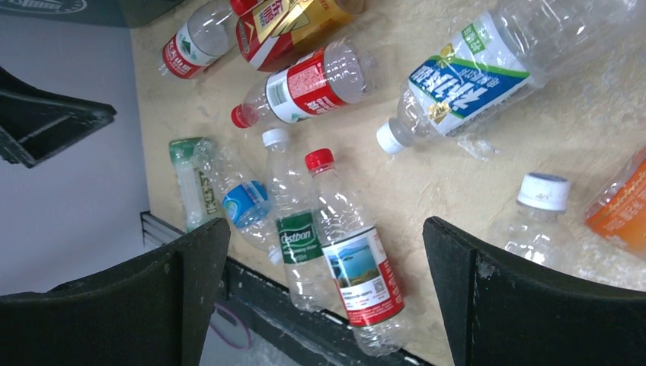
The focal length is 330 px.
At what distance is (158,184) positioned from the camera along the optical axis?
0.763 meters

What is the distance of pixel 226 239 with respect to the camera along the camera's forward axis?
0.148 m

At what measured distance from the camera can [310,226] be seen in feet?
1.289

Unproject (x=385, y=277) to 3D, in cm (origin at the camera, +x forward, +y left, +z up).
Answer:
(34.1, -5.8, -9.3)

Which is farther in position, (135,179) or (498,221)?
(135,179)

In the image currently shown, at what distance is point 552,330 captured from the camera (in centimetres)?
6.5

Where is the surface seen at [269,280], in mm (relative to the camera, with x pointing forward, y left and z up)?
(543, 99, -154)

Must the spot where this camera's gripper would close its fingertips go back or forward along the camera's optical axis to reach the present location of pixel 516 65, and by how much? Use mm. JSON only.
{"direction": "forward", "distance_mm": 59}

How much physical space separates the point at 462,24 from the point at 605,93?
4.79 inches

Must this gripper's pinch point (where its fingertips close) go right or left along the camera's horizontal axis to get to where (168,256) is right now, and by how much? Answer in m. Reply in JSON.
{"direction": "left", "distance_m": 0.046}

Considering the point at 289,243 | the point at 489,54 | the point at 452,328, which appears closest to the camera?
the point at 452,328

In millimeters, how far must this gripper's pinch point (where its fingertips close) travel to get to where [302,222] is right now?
244

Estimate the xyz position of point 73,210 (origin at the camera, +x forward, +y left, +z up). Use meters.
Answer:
(0.726, 0.572, -0.052)

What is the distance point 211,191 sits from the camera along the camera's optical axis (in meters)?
0.564

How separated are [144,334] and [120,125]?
2.713ft

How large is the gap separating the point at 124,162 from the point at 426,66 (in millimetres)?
779

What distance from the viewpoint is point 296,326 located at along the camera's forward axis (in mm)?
503

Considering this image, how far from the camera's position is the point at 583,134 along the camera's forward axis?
244mm

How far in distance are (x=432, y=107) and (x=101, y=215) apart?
81.8 cm

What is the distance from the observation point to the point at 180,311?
10.1cm

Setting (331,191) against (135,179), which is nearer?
(331,191)

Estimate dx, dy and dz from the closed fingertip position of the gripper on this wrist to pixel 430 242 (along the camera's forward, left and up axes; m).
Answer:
(-0.007, -0.045, -0.008)

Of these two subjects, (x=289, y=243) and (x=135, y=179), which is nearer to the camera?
(x=289, y=243)

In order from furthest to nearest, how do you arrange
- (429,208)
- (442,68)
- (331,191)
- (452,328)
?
1. (331,191)
2. (429,208)
3. (442,68)
4. (452,328)

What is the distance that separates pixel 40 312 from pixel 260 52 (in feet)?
1.179

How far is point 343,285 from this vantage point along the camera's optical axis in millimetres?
344

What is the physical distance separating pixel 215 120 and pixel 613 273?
545 millimetres
